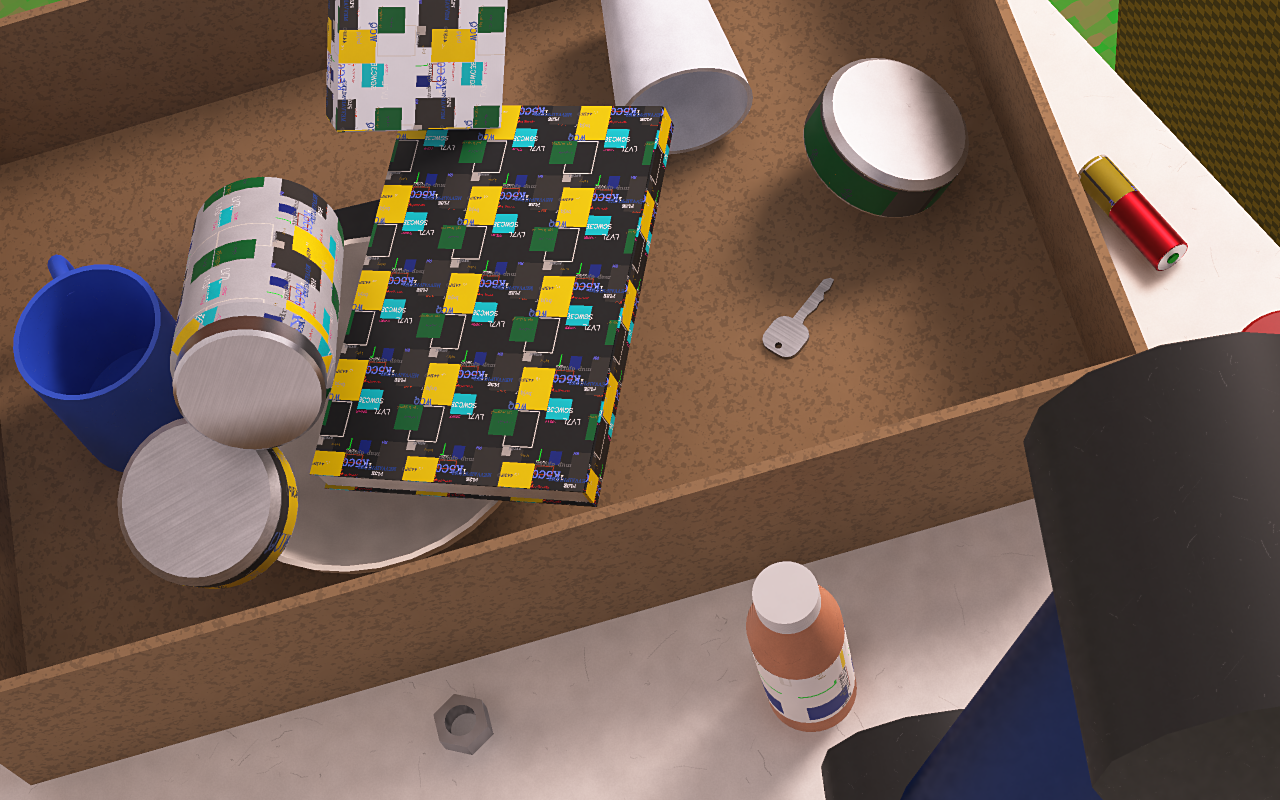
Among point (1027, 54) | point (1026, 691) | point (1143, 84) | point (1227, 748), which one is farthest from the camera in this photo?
point (1143, 84)

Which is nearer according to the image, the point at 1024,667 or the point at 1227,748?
the point at 1227,748

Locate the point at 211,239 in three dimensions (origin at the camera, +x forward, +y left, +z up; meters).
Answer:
(1.083, 0.214, 0.080)

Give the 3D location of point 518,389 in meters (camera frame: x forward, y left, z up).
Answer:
(1.088, 0.061, 0.005)

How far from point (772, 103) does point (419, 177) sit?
21.8cm

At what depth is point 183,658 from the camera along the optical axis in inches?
41.13

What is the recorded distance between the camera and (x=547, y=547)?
103.2 centimetres

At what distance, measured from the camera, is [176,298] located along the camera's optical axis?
1.25 m

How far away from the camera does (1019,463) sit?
1.08 metres

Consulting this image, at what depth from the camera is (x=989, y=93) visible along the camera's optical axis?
121.5 centimetres

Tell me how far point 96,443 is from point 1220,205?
622 mm

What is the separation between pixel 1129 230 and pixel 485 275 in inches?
13.56

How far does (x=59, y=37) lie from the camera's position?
4.042ft

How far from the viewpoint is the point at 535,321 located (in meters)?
1.10

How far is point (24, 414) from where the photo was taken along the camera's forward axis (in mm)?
1236

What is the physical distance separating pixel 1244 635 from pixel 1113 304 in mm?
493

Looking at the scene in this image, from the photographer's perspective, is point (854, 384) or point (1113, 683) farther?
point (854, 384)
